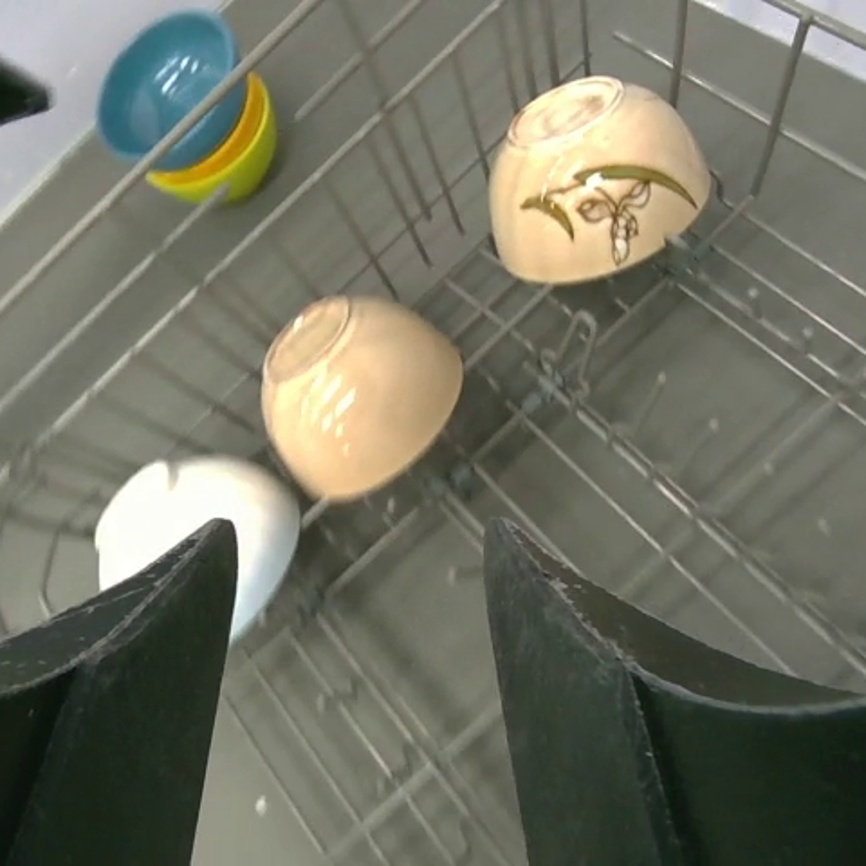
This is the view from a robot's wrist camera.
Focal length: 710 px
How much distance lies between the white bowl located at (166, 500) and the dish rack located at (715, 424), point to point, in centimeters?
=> approx. 30.4 cm
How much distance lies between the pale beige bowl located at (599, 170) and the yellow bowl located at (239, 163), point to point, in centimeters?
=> approx. 27.3 cm
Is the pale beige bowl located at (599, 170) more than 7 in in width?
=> no
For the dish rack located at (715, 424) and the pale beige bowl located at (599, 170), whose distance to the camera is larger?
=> the dish rack
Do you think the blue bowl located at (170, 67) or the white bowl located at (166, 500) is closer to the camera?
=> the white bowl
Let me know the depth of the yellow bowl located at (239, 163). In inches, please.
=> approx. 19.8 in
